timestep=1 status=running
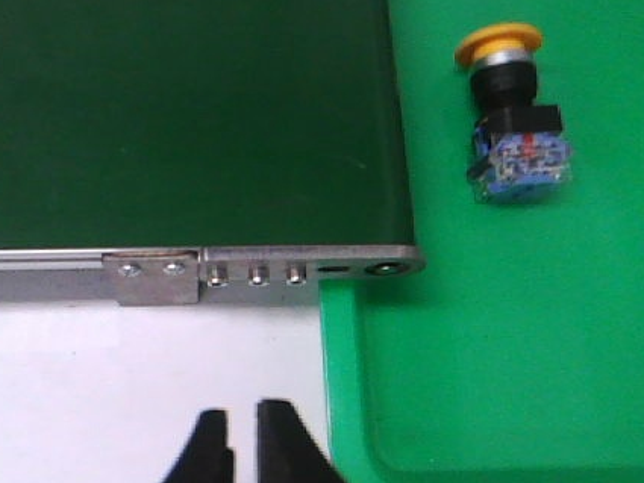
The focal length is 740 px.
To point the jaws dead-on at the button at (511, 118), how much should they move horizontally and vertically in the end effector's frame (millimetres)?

112 right / 14 up

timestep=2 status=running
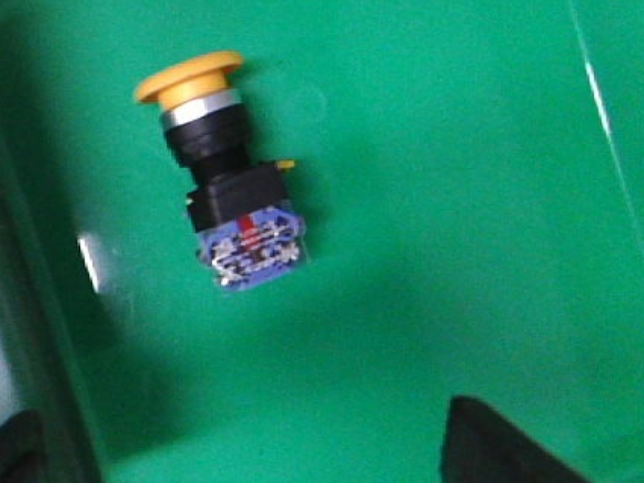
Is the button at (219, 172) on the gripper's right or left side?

left

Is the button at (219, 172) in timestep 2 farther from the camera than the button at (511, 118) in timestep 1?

no

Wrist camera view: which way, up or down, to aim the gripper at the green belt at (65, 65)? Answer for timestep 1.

up

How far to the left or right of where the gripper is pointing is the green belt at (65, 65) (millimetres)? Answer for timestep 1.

68 left

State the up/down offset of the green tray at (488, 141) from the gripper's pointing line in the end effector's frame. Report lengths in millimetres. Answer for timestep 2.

14 up

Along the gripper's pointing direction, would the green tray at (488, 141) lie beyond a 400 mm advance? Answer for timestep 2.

no

